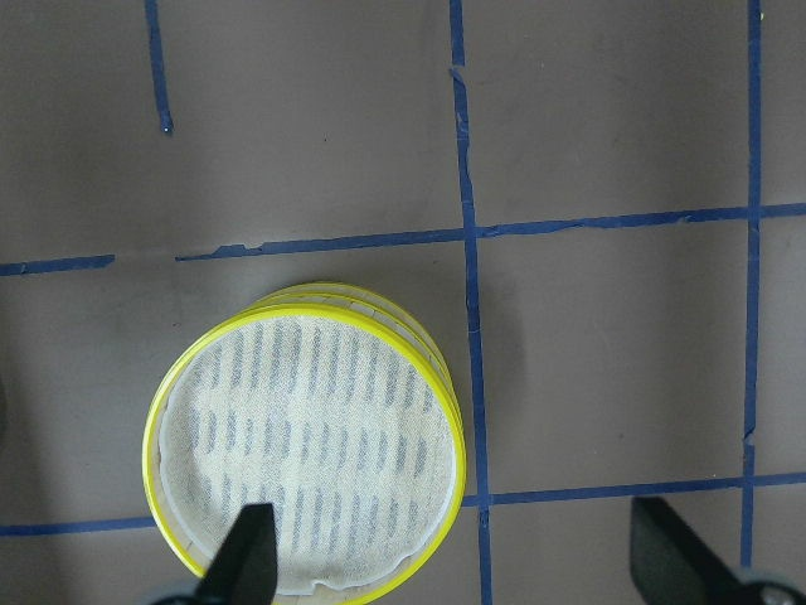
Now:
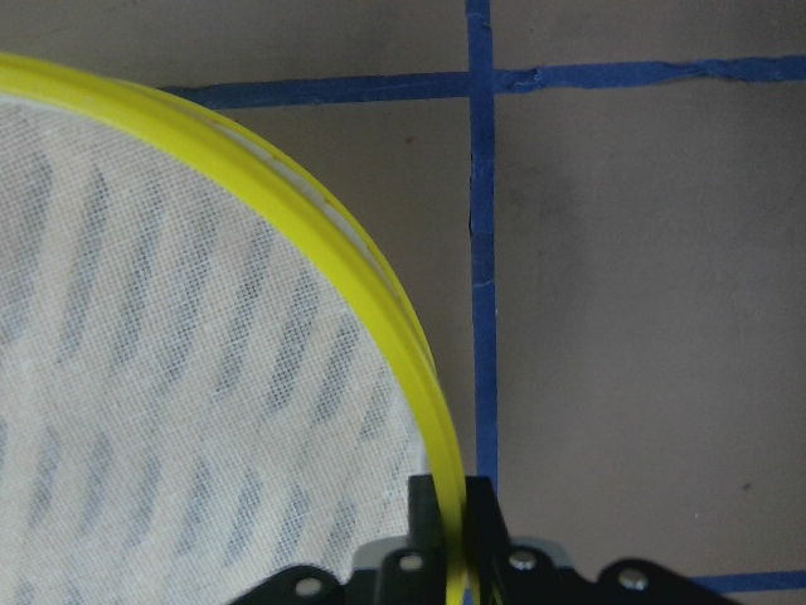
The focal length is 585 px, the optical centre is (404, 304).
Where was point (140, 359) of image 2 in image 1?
[332, 372]
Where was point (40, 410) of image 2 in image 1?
[290, 393]
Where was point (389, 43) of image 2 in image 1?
[424, 216]
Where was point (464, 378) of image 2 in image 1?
[466, 380]
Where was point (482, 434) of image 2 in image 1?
[476, 409]
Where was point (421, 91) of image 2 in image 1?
[440, 238]
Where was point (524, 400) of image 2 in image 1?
[498, 391]
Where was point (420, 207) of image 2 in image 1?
[441, 294]
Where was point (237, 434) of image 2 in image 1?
[370, 401]
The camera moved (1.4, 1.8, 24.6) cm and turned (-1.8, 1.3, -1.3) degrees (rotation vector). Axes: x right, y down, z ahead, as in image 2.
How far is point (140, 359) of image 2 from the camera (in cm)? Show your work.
Same point in image 1: (332, 372)
Lens distortion: small
With the camera's turn undone = (332, 372) rotated by (1.8, -1.3, 1.3) degrees = (317, 352)
Shift in x = 317 − 140 = 177 px
Pixels from centre = 317 − 404 = -87 px
Depth = (focal length × move right − pixels from centre × move ahead) / shift = (585 × 1.4 − (-87) × 24.6) / 177 = (819 − (-2140.2)) / 177 = 2959.2 / 177 = 16.7 cm
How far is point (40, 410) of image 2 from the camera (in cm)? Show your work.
Same point in image 1: (290, 393)
Lens distortion: small
With the camera's turn undone = (290, 393) rotated by (1.8, -1.3, 1.3) degrees = (275, 372)
Shift in x = 275 − 40 = 235 px
Pixels from centre = 275 − 404 = -129 px
Depth = (focal length × move right − pixels from centre × move ahead) / shift = (585 × 1.4 − (-129) × 24.6) / 235 = (819 − (-3173.4)) / 235 = 3992.4 / 235 = 17.0 cm
